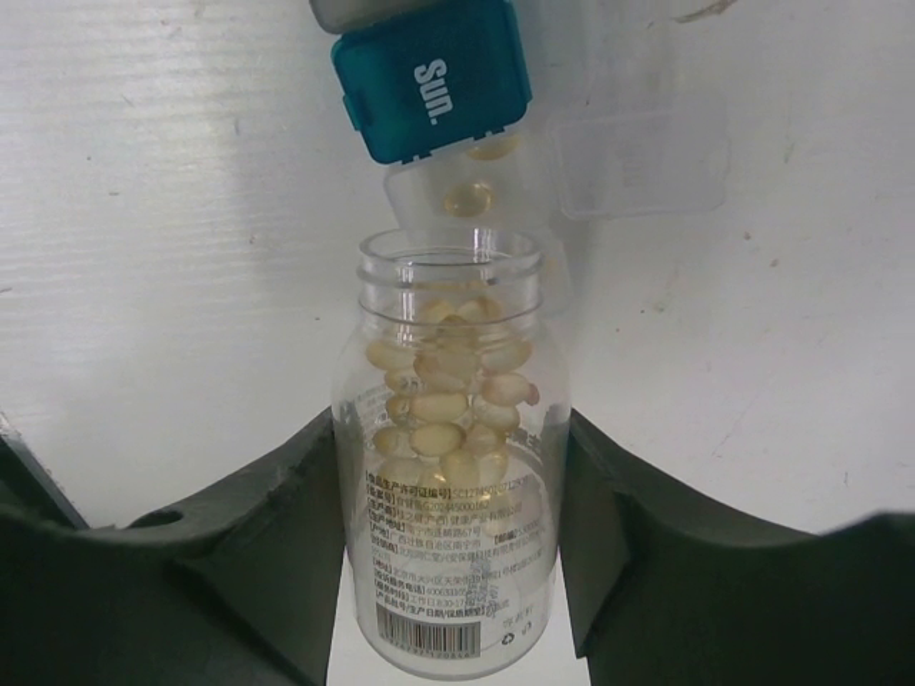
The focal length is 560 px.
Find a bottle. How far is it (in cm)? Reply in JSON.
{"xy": [452, 408], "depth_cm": 10.9}
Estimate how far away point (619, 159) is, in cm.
15.9
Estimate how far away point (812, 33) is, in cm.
14.3
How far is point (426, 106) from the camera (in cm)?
12.4
